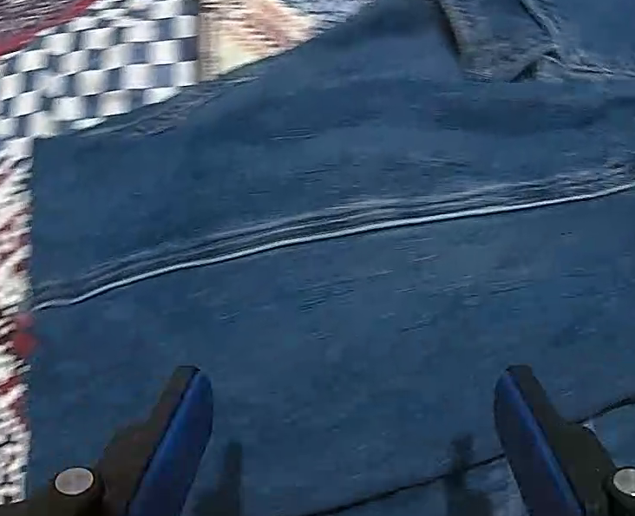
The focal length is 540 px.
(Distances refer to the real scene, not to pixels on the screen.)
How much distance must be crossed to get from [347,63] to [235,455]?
0.602ft

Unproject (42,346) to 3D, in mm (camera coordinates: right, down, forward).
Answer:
(-125, 40, 216)

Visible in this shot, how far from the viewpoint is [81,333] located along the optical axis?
208mm

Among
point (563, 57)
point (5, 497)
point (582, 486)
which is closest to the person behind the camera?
point (582, 486)

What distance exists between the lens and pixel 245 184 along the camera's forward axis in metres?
0.23

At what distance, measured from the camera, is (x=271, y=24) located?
0.941 ft

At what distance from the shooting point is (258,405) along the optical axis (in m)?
0.18

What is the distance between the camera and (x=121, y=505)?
0.07m

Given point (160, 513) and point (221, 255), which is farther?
point (221, 255)

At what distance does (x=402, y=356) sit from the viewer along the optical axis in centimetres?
18.9

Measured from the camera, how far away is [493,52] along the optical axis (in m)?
0.23

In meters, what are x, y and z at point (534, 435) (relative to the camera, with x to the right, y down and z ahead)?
(0.040, 0.034, 0.090)

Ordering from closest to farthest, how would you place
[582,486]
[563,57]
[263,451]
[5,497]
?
[582,486] → [263,451] → [5,497] → [563,57]

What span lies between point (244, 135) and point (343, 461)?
5.85 inches

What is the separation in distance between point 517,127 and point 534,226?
0.173 feet

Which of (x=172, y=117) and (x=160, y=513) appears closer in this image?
(x=160, y=513)

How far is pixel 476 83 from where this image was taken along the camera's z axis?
9.35 inches

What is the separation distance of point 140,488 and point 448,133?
0.20 meters

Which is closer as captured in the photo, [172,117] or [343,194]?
[343,194]

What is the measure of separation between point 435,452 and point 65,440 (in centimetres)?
14.3

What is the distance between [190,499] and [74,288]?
107 millimetres

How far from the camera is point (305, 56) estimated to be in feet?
0.83

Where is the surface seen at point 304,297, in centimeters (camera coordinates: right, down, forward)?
(-0.5, 1.5, 20.0)
